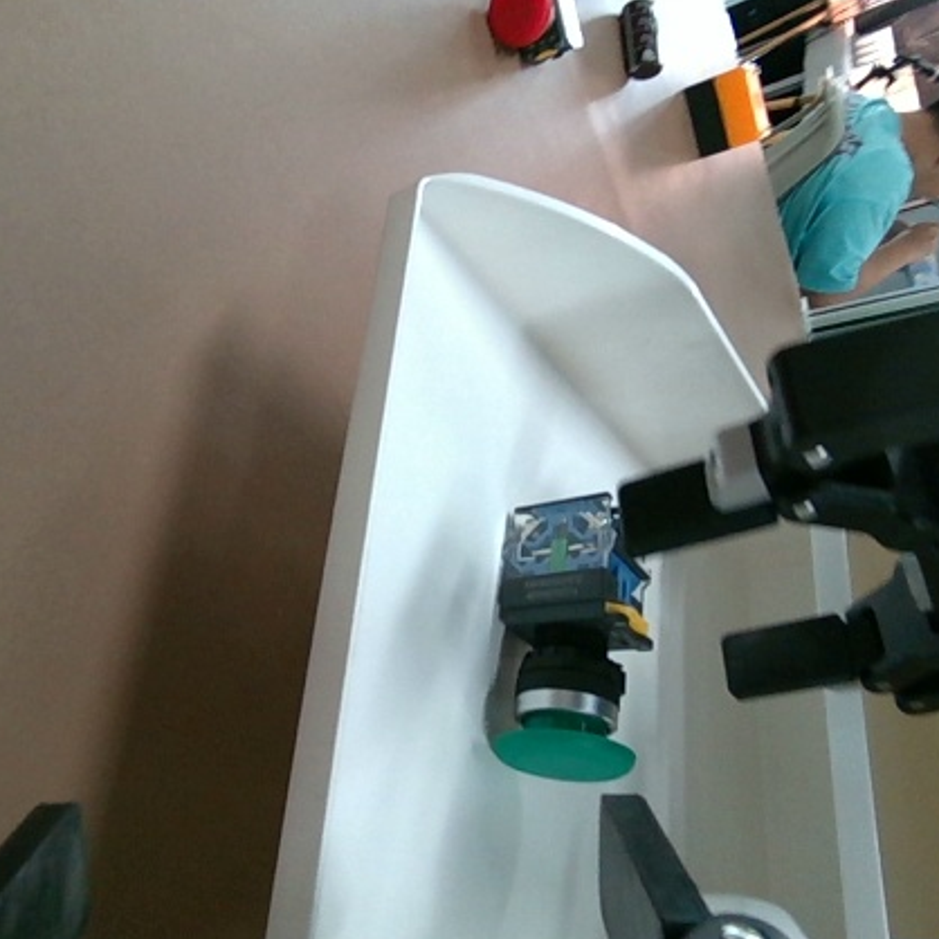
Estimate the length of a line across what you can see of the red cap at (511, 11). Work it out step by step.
Real span ≈ 3.8 cm
Endpoints: (488, 11), (553, 11)
Span in the image = 553 - 488 = 65 px
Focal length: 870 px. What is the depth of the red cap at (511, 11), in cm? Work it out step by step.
Depth = focal length × real span / span in the image = 870 × 3.8 / 65 = 50.9 cm
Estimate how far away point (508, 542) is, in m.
0.27
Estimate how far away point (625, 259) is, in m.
0.28
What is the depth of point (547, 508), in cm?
27.2
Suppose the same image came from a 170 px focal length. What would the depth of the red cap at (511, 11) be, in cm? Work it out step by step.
Depth = focal length × real span / span in the image = 170 × 3.8 / 65 = 9.9 cm
